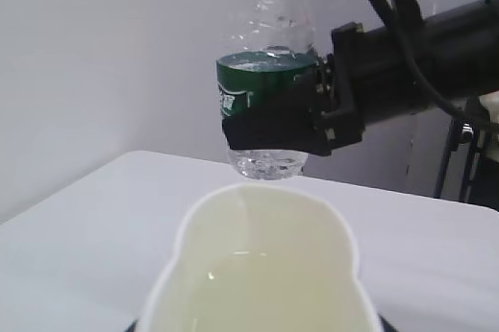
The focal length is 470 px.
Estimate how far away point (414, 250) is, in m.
0.541
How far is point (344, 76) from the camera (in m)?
0.278
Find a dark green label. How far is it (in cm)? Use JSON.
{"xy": [245, 86], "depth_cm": 30.8}
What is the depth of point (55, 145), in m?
0.667
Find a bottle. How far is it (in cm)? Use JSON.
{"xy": [271, 35], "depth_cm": 29.7}
